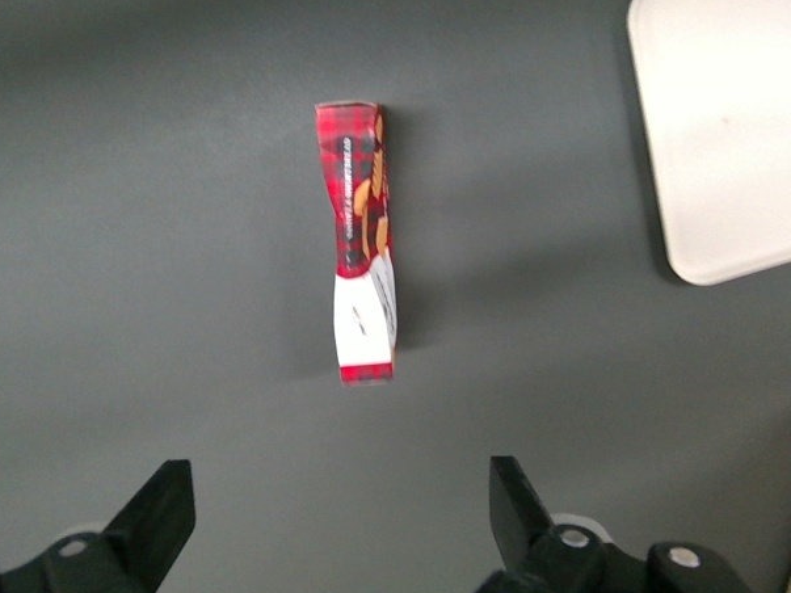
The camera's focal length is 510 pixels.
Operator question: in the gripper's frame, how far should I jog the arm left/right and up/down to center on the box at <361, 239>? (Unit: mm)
4 millimeters right and 60 millimeters up.
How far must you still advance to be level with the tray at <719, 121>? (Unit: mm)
288 millimeters.
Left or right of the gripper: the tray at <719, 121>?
Right.
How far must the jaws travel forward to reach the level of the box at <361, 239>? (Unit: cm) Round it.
22 centimeters.
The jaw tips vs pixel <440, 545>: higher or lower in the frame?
Higher.
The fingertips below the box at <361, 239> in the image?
Yes.
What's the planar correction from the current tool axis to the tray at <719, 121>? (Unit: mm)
303 millimeters right and 155 millimeters up.
